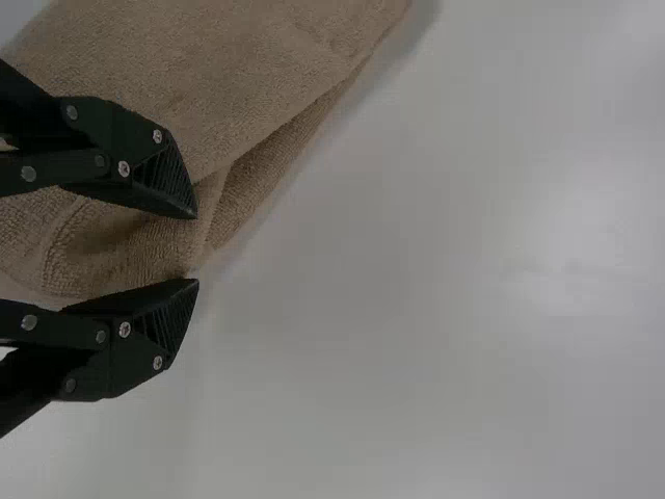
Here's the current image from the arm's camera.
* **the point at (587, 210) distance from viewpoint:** 300 mm
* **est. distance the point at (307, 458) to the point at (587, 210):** 259 mm
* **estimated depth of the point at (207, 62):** 232 mm
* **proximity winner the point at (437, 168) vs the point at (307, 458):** the point at (307, 458)
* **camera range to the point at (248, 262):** 236 mm
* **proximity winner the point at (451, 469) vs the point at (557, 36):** the point at (451, 469)
